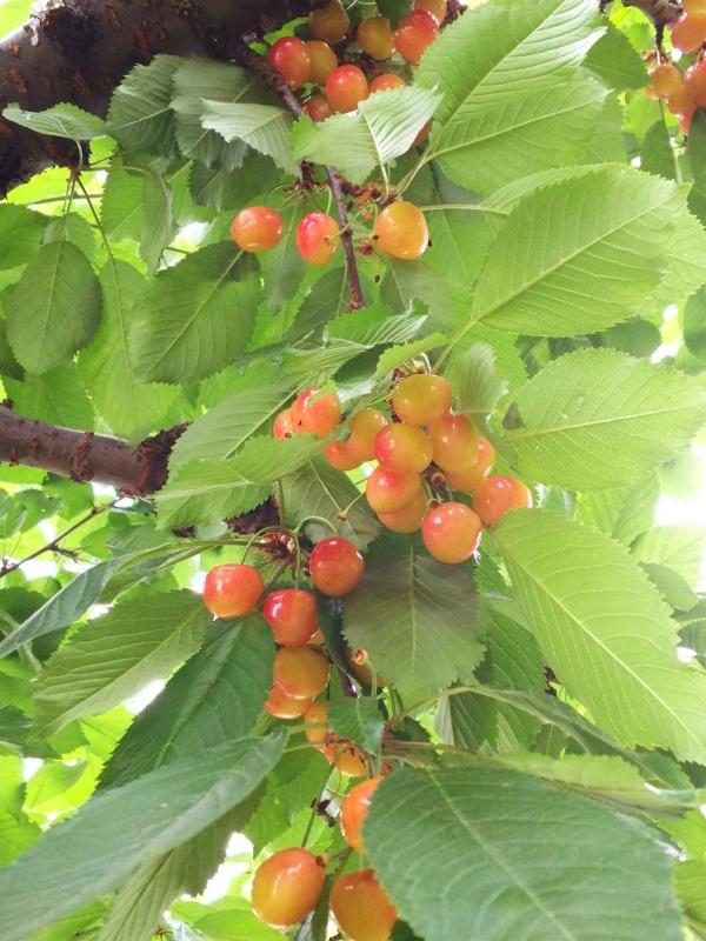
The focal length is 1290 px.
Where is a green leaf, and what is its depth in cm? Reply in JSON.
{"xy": [579, 254], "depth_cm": 41.8}
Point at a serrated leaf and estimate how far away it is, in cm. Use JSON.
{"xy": [119, 658], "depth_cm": 45.6}
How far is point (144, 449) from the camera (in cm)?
66.7
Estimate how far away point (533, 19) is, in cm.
48.6
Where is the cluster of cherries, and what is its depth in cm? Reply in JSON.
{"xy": [414, 462], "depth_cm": 41.1}
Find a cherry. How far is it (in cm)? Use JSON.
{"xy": [287, 887], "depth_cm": 37.9}
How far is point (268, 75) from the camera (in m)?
0.593
